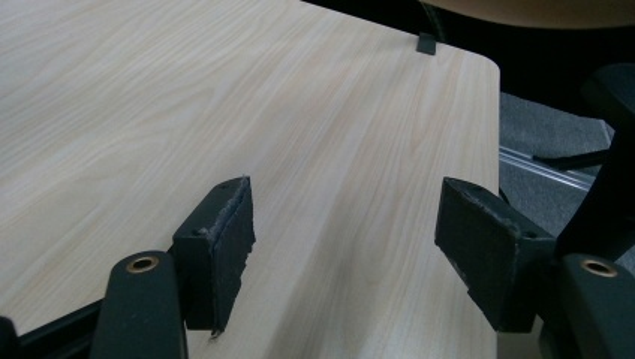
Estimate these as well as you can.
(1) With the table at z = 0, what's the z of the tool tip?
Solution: 3.0 in
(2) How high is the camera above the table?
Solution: 6.6 in
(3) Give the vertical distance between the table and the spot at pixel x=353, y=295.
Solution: 0.0 in
